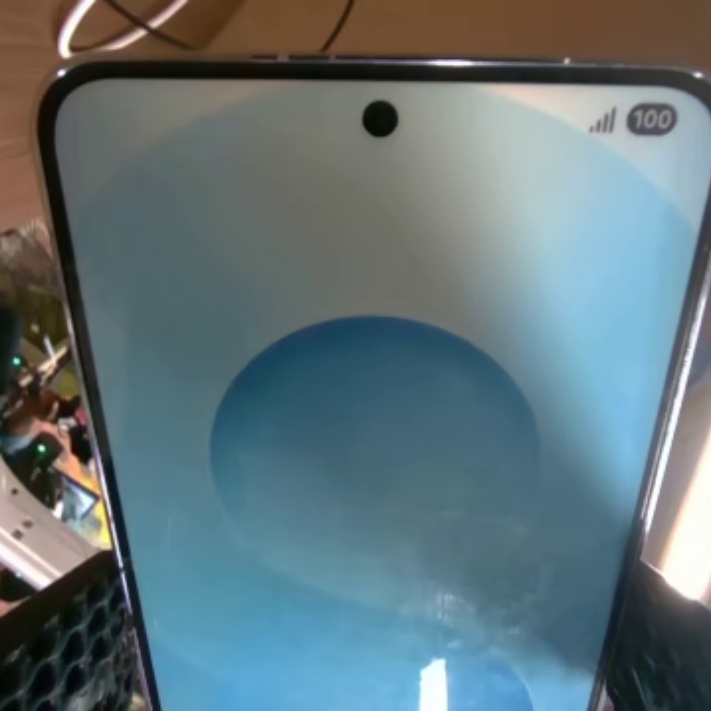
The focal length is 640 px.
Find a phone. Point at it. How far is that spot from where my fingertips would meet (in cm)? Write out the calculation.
Where the fingertips would meet: pixel (369, 585), depth ≈ 9.5 cm
Phone: pixel (385, 244), depth ≈ 7.0 cm
Ahead = object depth − fingertip depth = 7.0 − 9.5 = -2.5 cm
Right of the fingertips ≈ 0.2 cm
Down from the fingertips ≈ -4.6 cm
Distance = √(ahead² + right² + down²) = √((-2.5)² + 0.2² + (-4.6)²) = 5.2 cm
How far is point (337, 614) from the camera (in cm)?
9.4
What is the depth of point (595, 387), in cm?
7.7
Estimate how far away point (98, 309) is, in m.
0.074
